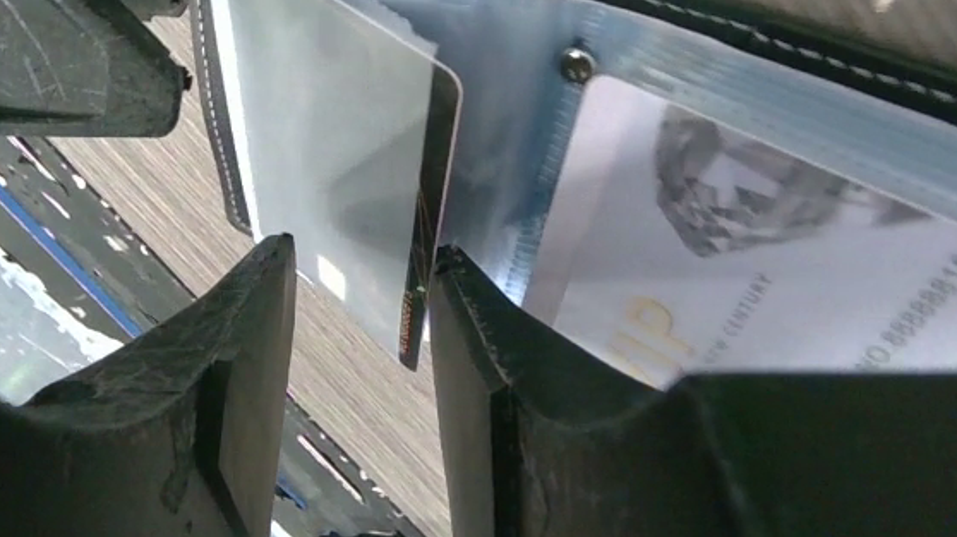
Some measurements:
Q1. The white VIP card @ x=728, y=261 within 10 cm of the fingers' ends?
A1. Yes

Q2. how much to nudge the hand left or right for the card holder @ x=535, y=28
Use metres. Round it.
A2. From here, 0.03 m to the right.

